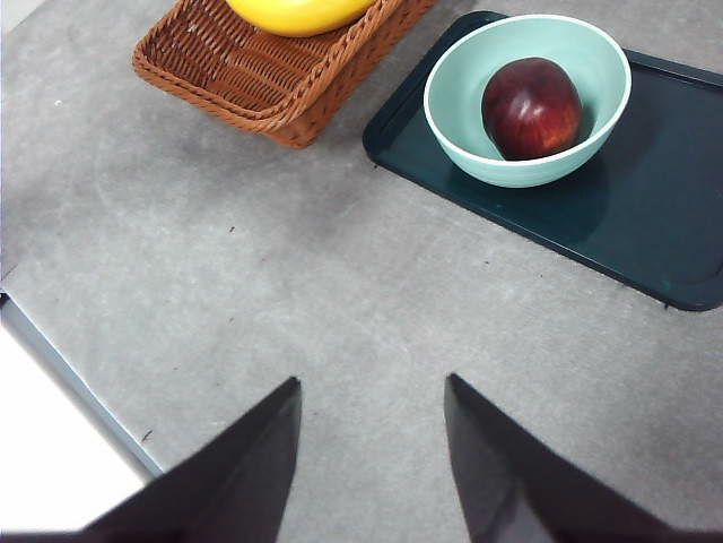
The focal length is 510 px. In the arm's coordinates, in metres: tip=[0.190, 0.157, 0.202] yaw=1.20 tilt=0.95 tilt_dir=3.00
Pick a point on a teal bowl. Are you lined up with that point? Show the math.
Teal bowl: pixel (591, 57)
Going straight down, the gripper lands at: (472, 496)
Error right in the image ≈ 0.103 m
Error up in the image ≈ 0.241 m
Image right, in the arm's axes = (cos(yaw), sin(yaw)) = (cos(1.20), sin(1.20)) = (0.362, 0.932)
Image up, in the arm's axes = (-sin(yaw), cos(yaw)) = (-0.932, 0.362)
Move = error right · image right + error up · image up = 0.103 · (0.362, 0.932) + 0.241 · (-0.932, 0.362) = (-0.187, 0.183) m
Goal = tip + move = (0.190, 0.157) + (-0.187, 0.183) = (0.003, 0.340) m
Distance to move = √((-0.187)² + 0.183²) = 0.262 m
Lined up (within 0.02 m)? 0.262 ≥ 0.02, so no
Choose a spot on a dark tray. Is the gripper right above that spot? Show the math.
Dark tray: pixel (636, 215)
Going straight down, the gripper lands at: (472, 496)
Error right in the image ≈ 0.115 m
Error up in the image ≈ 0.155 m
Image right, in the arm's axes = (cos(yaw), sin(yaw)) = (cos(1.20), sin(1.20)) = (0.362, 0.932)
Image up, in the arm's axes = (-sin(yaw), cos(yaw)) = (-0.932, 0.362)
Move = error right · image right + error up · image up = 0.115 · (0.362, 0.932) + 0.155 · (-0.932, 0.362) = (-0.103, 0.163) m
Goal = tip + move = (0.190, 0.157) + (-0.103, 0.163) = (0.087, 0.320) m
Distance to move = √((-0.103)² + 0.163²) = 0.193 m
Lined up (within 0.02 m)? 0.193 ≥ 0.02, so no
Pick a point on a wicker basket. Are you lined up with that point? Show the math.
Wicker basket: pixel (307, 89)
Going straight down, the gripper lands at: (472, 496)
Error right in the image ≈ -0.080 m
Error up in the image ≈ 0.252 m
Image right, in the arm's axes = (cos(yaw), sin(yaw)) = (cos(1.20), sin(1.20)) = (0.362, 0.932)
Image up, in the arm's axes = (-sin(yaw), cos(yaw)) = (-0.932, 0.362)
Move = error right · image right + error up · image up = -0.080 · (0.362, 0.932) + 0.252 · (-0.932, 0.362) = (-0.264, 0.017) m
Goal = tip + move = (0.190, 0.157) + (-0.264, 0.017) = (-0.074, 0.174) m
Distance to move = √((-0.264)² + 0.017²) = 0.265 m
Lined up (within 0.02 m)? 0.265 ≥ 0.02, so no
